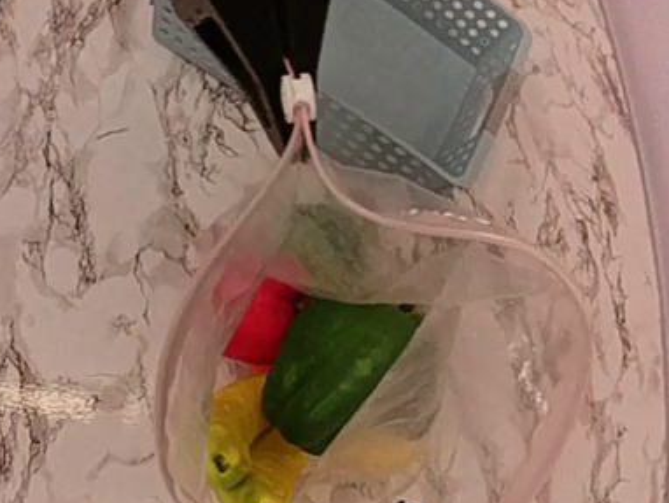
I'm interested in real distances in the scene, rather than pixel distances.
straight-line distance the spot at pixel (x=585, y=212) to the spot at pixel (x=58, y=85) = 52.5 centimetres
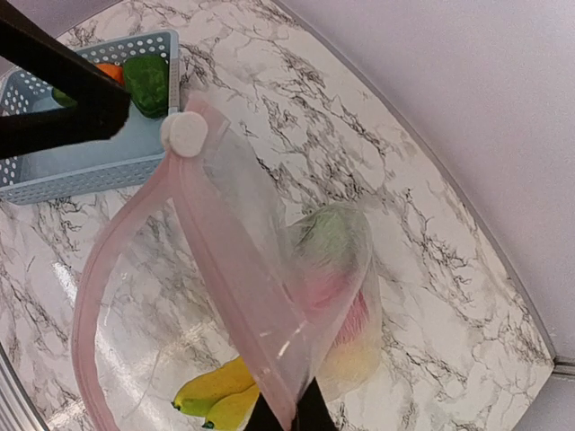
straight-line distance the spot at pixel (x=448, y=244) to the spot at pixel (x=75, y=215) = 53.4 centimetres
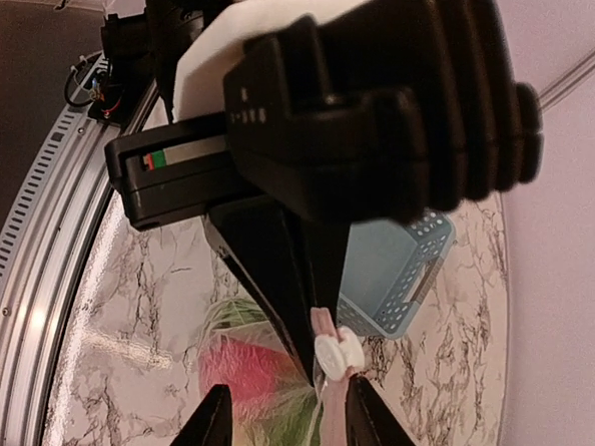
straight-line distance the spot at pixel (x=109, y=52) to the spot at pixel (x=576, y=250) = 81.2 centimetres
